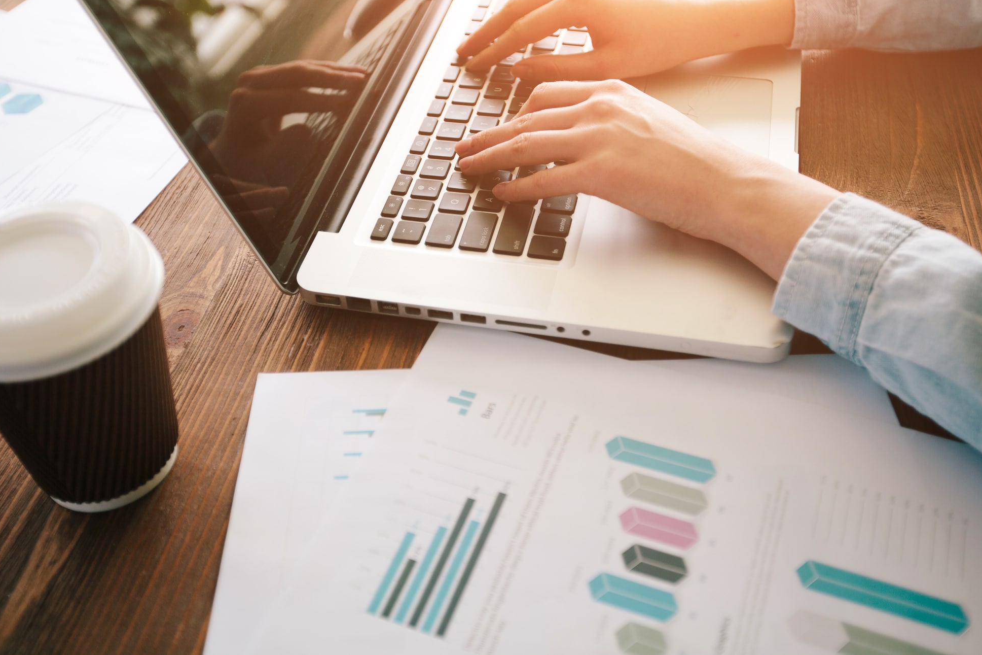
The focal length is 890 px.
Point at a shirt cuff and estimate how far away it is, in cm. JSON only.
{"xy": [839, 269], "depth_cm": 40.8}
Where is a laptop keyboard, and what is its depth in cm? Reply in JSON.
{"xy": [464, 195], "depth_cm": 50.4}
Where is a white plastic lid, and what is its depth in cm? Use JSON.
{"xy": [37, 292], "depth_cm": 32.5}
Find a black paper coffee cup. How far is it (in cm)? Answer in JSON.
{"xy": [61, 346], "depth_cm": 31.4}
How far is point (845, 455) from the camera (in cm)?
39.0
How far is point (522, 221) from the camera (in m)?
0.486
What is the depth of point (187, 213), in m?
0.550
